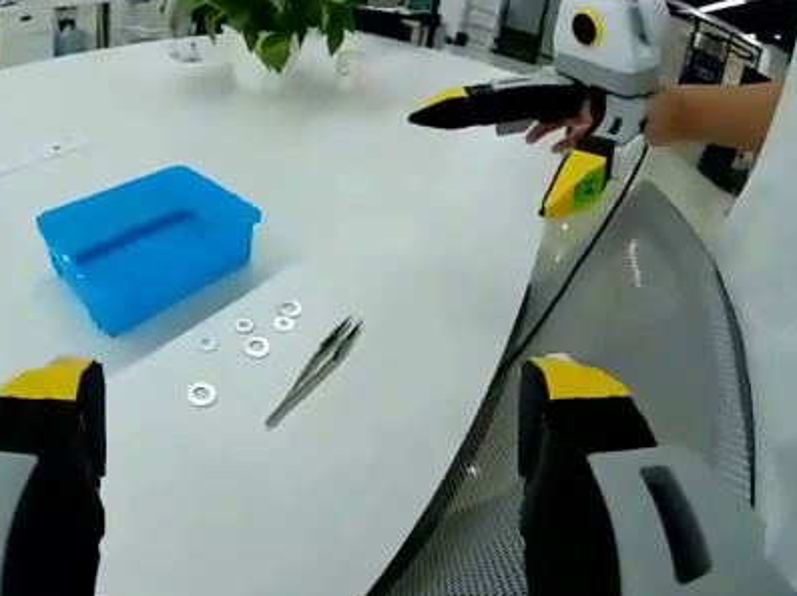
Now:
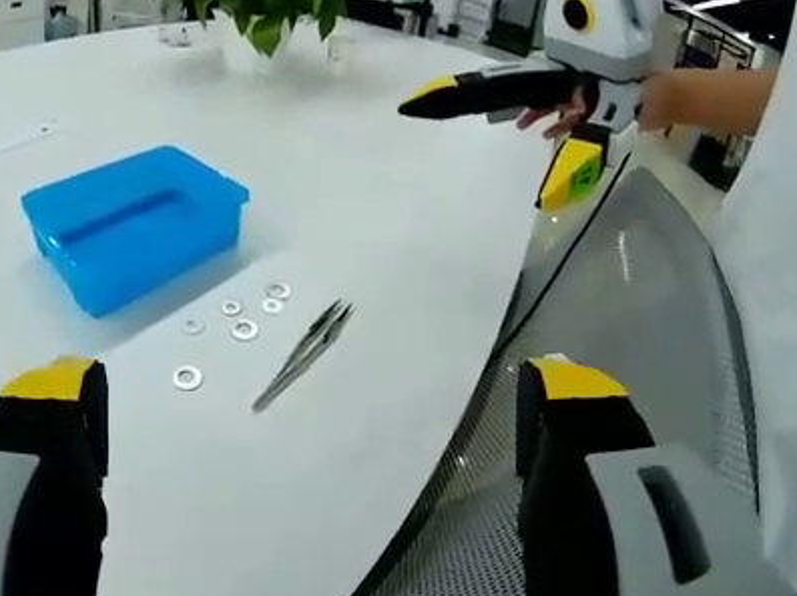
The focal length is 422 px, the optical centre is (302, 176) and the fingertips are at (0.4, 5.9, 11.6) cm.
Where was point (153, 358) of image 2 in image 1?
[168, 375]
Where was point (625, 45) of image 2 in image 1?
[632, 60]
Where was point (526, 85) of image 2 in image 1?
[535, 97]
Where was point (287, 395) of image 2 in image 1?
[298, 411]
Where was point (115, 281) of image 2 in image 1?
[129, 300]
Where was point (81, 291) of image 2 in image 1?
[97, 311]
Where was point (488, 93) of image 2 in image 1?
[497, 105]
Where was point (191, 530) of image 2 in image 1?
[203, 541]
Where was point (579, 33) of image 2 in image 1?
[587, 47]
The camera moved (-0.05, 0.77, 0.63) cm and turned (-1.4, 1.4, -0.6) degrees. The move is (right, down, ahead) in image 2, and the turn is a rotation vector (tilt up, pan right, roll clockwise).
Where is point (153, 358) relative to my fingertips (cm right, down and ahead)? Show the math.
In image 1: (168, 375)
Lens distortion: too large to triangulate
Depth by eye ≈ 25.5 cm
Right of the camera ≈ -10.1 cm
Down from the camera ≈ 12.3 cm
Offset = (right, down, depth) − fingertips = (-10.1, 12.3, 25.5) − (0.4, 5.9, 11.6) = (-10.5, 6.4, 13.9) cm
Would closing now pinch that exact spot? no
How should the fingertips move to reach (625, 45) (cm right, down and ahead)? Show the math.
In image 1: (632, 60)
Lens distortion: too large to triangulate
Depth by eye ≈ 20.0 cm
Right of the camera ≈ 20.4 cm
Down from the camera ≈ -8.3 cm
Offset = (right, down, depth) − fingertips = (20.4, -8.3, 20.0) − (0.4, 5.9, 11.6) = (20.0, -14.2, 8.4) cm
Would closing now pinch that exact spot? no
